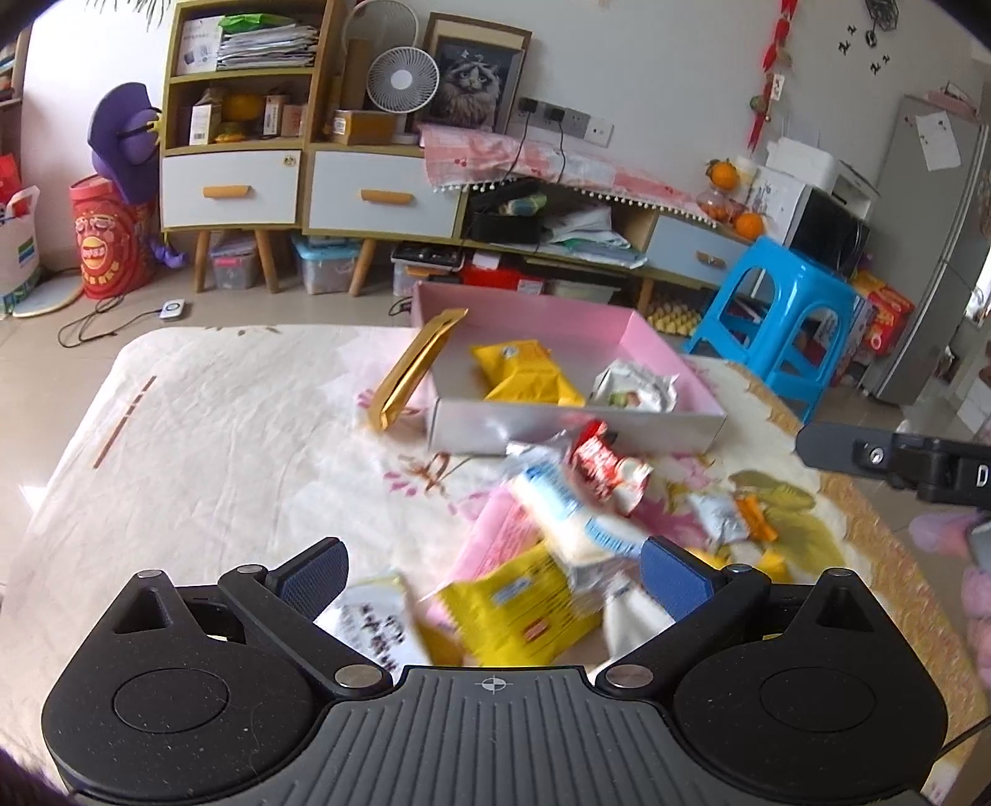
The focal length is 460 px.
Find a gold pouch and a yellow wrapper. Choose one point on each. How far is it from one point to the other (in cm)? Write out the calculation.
Gold pouch: pixel (419, 365), depth ≈ 31.1 cm
Yellow wrapper: pixel (521, 604), depth ≈ 20.4 cm
Difference across the image ≈ 14.0 cm
Depth difference = 31.1 − 20.4 = 10.7 cm
Distance = √(difference across the image² + depth difference²) = √(14.0² + 10.7²) = 17.6 cm
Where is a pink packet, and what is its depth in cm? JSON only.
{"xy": [502, 537], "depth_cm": 25.1}
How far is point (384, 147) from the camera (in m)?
0.90
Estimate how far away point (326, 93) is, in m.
0.84
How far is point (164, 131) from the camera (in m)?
0.70
